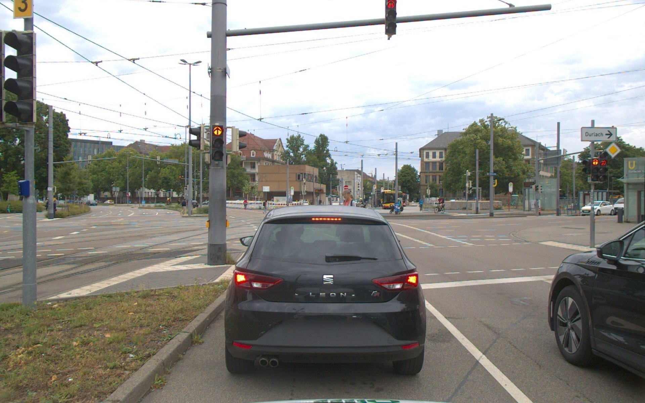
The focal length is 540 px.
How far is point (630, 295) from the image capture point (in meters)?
4.35

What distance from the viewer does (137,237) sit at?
24.0m

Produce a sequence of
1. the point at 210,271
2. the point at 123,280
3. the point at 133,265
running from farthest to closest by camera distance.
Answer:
the point at 133,265 > the point at 210,271 > the point at 123,280

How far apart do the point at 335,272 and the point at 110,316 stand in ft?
12.3

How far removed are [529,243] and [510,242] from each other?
74cm

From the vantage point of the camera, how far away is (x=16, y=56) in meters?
6.71

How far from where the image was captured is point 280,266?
13.8ft

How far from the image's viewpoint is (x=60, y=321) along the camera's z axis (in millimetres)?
6381

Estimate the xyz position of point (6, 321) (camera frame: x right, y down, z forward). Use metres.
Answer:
(-3.85, 1.41, 6.51)

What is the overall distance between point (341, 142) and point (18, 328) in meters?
33.2

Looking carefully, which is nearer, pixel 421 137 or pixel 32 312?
pixel 32 312

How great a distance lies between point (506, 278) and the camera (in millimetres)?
11357

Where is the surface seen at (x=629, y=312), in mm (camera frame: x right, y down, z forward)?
(2458, 889, 4424)

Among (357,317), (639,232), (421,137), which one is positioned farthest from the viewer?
(421,137)

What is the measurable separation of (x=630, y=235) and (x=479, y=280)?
20.6 ft

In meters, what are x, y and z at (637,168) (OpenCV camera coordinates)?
(21.08, -1.94, 36.94)

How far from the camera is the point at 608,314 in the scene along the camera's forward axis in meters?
4.69

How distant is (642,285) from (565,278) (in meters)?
1.28

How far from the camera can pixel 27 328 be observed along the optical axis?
615 cm

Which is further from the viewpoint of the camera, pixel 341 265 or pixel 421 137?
pixel 421 137

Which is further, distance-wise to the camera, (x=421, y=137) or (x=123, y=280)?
(x=421, y=137)

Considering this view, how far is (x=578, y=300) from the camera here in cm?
528

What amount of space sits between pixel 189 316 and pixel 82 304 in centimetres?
197
